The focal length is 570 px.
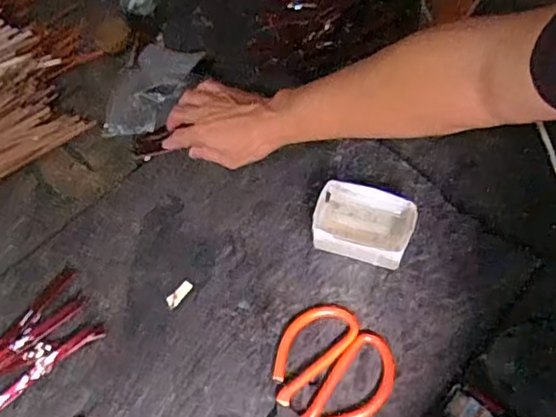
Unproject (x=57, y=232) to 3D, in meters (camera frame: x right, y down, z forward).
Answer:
(-0.261, 0.028, 0.674)

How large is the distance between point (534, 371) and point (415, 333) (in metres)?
0.120

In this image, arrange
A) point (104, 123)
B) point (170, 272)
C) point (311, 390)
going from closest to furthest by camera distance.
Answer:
point (311, 390) < point (170, 272) < point (104, 123)

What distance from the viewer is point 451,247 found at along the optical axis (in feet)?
2.104

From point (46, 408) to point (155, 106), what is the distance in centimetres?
37.8

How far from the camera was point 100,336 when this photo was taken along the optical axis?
615 mm

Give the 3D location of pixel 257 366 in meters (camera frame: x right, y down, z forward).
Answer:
(-0.022, 0.163, 0.600)

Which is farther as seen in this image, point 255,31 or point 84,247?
point 255,31

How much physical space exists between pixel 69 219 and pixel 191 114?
0.653 ft

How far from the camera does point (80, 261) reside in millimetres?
652

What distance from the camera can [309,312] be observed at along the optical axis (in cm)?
61.5

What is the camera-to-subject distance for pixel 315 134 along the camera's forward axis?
1.841 ft

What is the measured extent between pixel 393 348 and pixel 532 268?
0.178m

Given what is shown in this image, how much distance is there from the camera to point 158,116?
28.86 inches

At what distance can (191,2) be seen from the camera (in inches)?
32.35

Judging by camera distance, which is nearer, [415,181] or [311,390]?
[311,390]

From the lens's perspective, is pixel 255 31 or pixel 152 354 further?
pixel 255 31

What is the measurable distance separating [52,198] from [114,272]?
0.469 feet

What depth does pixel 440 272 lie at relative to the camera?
2.073 ft

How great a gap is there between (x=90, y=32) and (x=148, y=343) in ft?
1.595

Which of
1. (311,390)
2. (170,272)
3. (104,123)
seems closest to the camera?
(311,390)

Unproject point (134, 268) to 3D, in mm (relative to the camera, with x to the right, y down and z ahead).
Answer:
(-162, 67, 646)

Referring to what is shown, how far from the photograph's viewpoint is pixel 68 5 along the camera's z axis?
0.853 metres
